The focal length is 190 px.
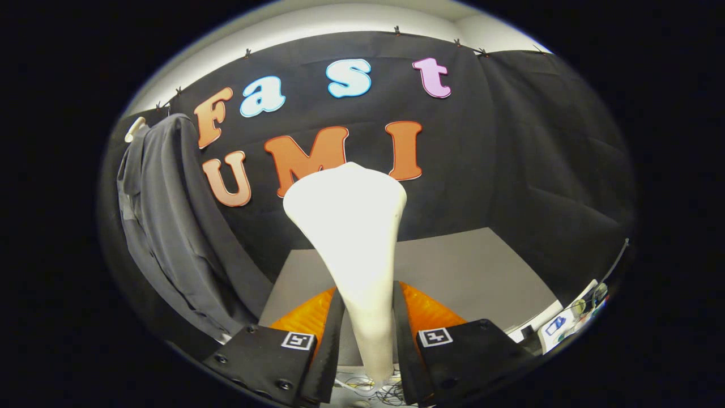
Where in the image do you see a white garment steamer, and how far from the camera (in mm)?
(354,238), 127 mm

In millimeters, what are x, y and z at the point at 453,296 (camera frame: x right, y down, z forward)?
(166, 185, 293)

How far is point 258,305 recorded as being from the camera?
0.278 m

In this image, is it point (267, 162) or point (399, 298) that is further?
point (267, 162)

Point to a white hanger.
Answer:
(135, 127)

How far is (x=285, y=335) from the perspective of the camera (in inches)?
2.39

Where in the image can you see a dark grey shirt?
(169, 227)

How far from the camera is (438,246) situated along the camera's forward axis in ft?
1.446

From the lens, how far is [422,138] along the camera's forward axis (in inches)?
33.98

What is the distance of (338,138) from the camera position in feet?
2.599

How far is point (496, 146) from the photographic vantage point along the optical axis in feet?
2.904

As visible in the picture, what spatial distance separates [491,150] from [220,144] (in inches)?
61.06

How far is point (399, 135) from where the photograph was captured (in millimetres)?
839

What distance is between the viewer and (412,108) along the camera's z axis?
781mm

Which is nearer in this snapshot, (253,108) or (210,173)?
(253,108)

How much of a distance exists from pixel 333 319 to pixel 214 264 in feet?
0.776

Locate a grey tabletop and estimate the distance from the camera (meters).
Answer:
(476, 272), 0.334 meters

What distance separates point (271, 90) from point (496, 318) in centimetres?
119.6

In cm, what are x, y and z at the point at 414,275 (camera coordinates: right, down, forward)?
(10.0, 15.4, 36.4)

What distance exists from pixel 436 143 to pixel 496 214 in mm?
675

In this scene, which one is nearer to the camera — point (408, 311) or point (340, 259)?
point (408, 311)
